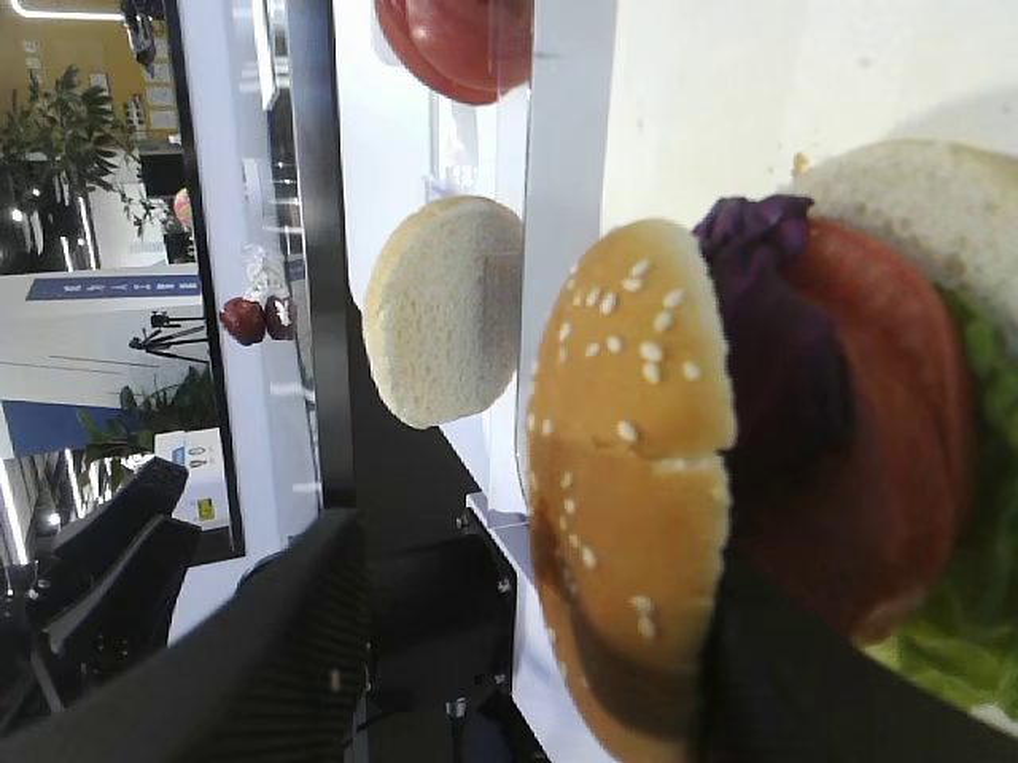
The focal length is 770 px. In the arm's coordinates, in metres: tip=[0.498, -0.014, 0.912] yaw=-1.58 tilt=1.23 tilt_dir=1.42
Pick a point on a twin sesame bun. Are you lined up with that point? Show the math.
Twin sesame bun: pixel (630, 420)
Spot straight below the gripper: (745, 531)
Offset right in the image ≈ 0.027 m, ignoring height (the point only appears left of the landing spot because of the viewpoint)
Offset up in the image ≈ 0.032 m
Image right, in the arm's axes = (cos(yaw), sin(yaw)) = (cos(-1.58), sin(-1.58)) = (-0.009, -1.000)
Image up, in the arm's axes = (-sin(yaw), cos(yaw)) = (1.000, -0.009)
Move = offset right * image right + offset up * image up = 0.027 * (-0.009, -1.000) + 0.032 * (1.000, -0.009) = (0.032, -0.027) m
Target = tip + move = (0.498, -0.014) + (0.032, -0.027) = (0.530, -0.041) m
Distance to move = sqrt(0.032^2 + (-0.027)^2) = 0.042 m
Lined up (within 0.02 m)? 0.042 >= 0.02, so no
